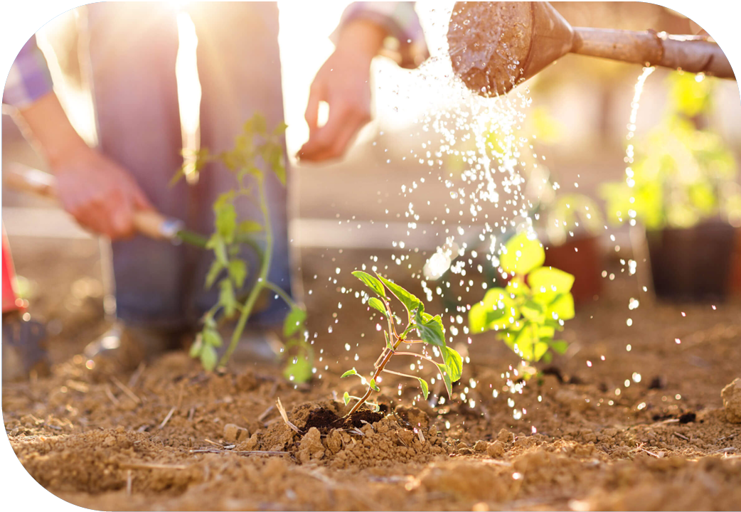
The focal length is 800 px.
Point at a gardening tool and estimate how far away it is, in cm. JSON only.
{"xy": [141, 217], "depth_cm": 89.0}
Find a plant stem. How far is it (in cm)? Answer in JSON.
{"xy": [260, 279], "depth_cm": 76.4}
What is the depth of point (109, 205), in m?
0.88
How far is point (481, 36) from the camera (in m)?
0.70
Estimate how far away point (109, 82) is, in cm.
93.8
